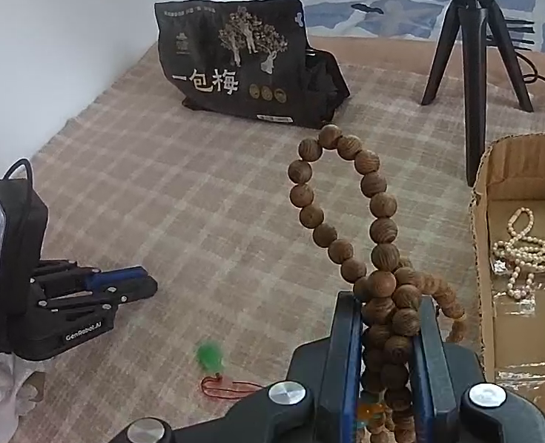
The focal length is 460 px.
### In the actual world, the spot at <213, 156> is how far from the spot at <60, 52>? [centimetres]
35.6 cm.

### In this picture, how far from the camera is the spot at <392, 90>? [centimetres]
49.9 cm.

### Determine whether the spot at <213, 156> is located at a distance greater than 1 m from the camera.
No.

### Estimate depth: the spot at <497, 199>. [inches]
13.3 in.

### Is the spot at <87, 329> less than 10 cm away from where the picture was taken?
No.

